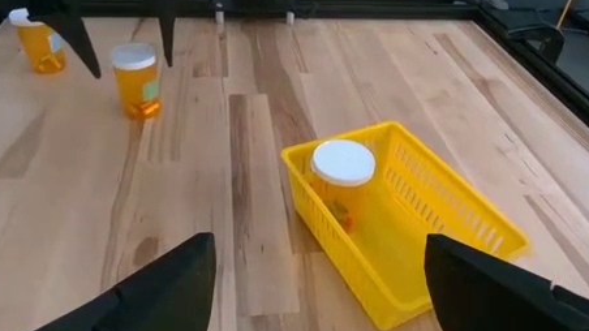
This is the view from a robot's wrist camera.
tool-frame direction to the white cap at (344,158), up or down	Down.
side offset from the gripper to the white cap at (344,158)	31 millimetres right.
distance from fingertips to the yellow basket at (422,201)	261 millimetres.
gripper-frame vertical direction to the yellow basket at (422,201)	Down.
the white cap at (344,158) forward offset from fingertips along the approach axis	195 millimetres.
